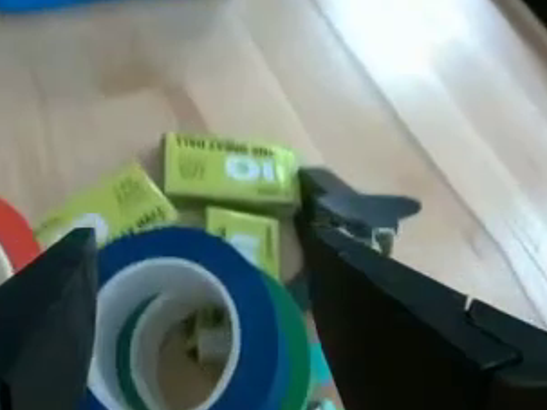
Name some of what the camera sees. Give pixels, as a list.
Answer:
- blue tape roll [181,326]

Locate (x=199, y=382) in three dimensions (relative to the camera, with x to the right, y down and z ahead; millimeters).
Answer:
(-25, 59, 199)

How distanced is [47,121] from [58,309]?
170 millimetres

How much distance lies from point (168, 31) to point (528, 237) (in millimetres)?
187

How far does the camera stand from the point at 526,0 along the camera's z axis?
0.373 m

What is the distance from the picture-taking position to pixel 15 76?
0.746 ft

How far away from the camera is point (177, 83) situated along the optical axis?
256 mm

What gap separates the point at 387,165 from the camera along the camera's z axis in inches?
10.94

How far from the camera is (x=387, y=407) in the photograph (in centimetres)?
8.6

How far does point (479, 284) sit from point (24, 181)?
190 millimetres

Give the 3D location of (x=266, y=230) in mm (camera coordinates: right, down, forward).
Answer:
(-3, 9, 221)

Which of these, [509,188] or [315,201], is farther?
[509,188]

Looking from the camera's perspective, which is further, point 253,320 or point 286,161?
point 286,161

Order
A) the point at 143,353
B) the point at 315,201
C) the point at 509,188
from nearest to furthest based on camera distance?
the point at 143,353, the point at 315,201, the point at 509,188

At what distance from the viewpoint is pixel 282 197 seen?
0.231 metres

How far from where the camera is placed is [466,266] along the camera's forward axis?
0.878 ft

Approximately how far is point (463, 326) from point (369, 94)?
9.01 inches

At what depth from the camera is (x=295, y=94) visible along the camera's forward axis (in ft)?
0.909
